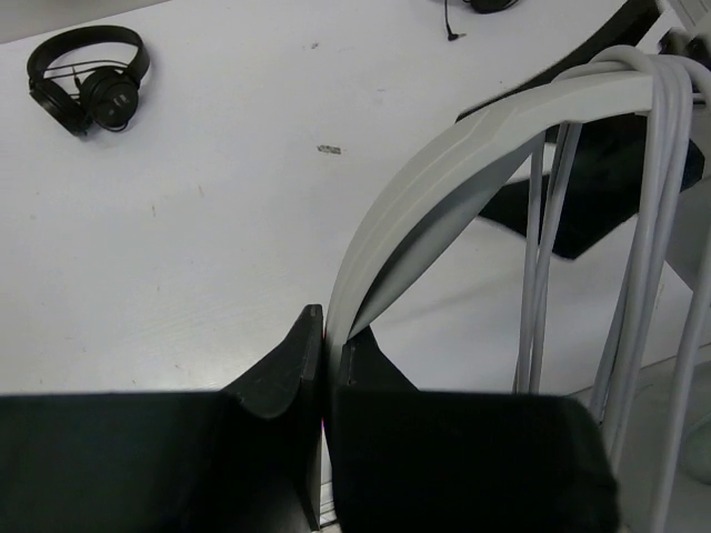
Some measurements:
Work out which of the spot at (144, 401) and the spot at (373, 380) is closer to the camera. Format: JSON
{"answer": "spot at (144, 401)"}
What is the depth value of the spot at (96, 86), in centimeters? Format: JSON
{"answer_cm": 52.9}
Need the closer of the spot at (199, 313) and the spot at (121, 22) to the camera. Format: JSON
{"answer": "spot at (199, 313)"}
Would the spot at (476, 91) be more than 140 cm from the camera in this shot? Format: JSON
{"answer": false}
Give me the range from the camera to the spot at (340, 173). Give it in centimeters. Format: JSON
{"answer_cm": 56.8}
